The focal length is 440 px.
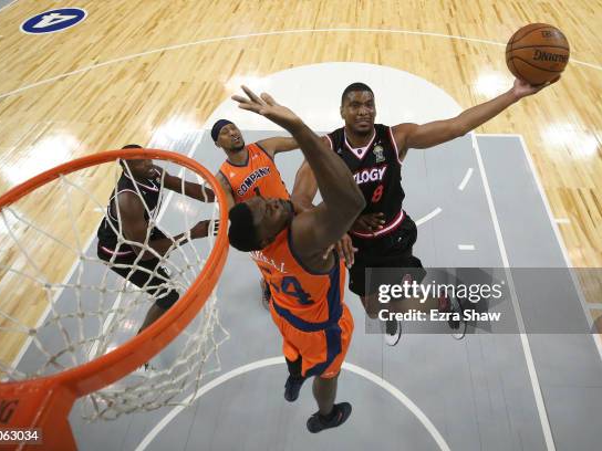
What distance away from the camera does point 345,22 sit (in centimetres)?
736

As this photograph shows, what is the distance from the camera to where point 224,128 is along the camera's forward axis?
122 inches

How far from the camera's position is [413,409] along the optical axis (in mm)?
2846

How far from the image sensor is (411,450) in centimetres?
266

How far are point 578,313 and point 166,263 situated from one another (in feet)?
9.84

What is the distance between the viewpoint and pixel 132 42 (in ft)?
23.7

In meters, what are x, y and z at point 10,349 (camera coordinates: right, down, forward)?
(-2.18, 0.93, 3.31)

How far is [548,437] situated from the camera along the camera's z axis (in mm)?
2693

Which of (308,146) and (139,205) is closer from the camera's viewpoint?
(308,146)

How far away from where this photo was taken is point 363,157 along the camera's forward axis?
8.88 ft

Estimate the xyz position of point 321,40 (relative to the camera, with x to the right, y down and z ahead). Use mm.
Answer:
(324, -2920, 6919)

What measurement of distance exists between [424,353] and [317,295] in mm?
1416

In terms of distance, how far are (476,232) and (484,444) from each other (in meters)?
1.85

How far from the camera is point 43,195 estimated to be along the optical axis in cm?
465

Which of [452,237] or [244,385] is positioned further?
[452,237]

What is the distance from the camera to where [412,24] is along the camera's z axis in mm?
7205

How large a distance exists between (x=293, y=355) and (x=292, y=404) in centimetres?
73

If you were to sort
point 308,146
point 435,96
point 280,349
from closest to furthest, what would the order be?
1. point 308,146
2. point 280,349
3. point 435,96

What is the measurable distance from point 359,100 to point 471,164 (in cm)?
249

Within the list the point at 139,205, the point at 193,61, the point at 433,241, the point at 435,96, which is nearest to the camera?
the point at 139,205

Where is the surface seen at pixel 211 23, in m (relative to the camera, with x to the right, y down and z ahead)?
(-1.54, -3.50, 7.62)

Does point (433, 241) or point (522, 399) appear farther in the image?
point (433, 241)

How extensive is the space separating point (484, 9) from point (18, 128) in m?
7.41
